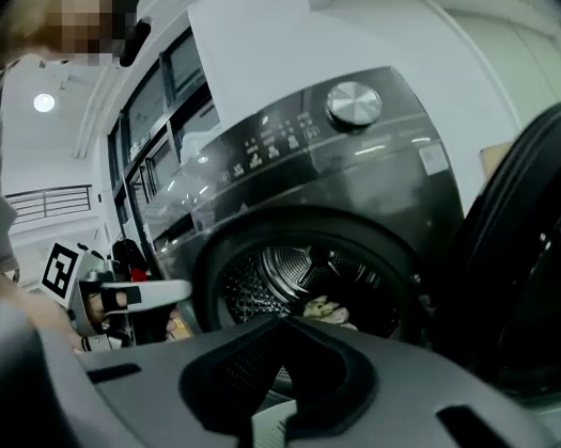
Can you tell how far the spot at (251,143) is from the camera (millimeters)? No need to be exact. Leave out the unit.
210
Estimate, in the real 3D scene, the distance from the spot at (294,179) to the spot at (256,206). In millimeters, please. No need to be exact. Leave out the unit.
61
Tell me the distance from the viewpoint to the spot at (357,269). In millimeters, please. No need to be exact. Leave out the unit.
639
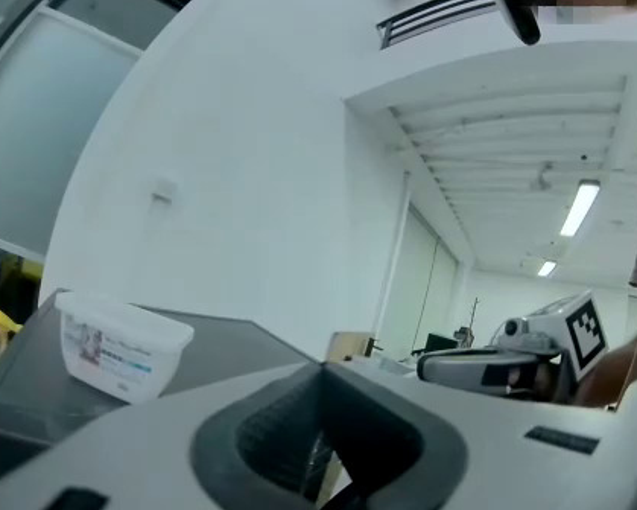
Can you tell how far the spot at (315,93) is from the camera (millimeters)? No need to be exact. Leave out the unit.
1295
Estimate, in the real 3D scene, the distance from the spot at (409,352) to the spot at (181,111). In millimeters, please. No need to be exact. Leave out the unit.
3789
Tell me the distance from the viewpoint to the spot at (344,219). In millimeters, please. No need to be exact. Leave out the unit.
1620
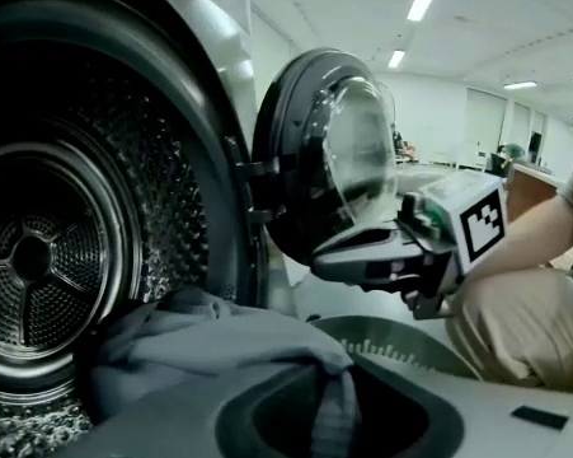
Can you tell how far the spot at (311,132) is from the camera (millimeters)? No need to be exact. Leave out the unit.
269
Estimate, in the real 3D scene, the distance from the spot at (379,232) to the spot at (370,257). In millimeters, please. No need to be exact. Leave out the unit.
40
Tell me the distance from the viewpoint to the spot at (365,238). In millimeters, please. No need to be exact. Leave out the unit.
165
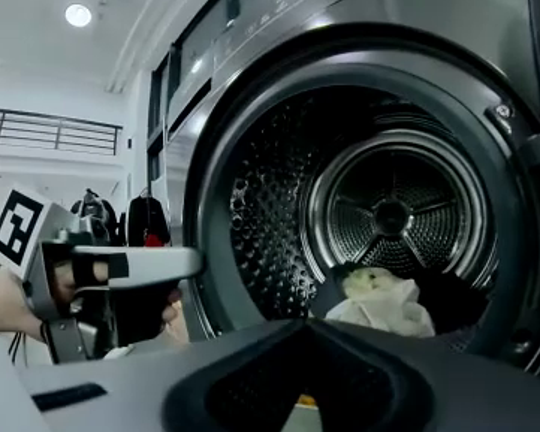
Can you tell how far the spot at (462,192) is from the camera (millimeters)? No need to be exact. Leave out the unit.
448
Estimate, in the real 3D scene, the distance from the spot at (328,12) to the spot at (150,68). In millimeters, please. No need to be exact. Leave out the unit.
5504
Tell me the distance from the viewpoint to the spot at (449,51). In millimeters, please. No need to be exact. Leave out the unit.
121
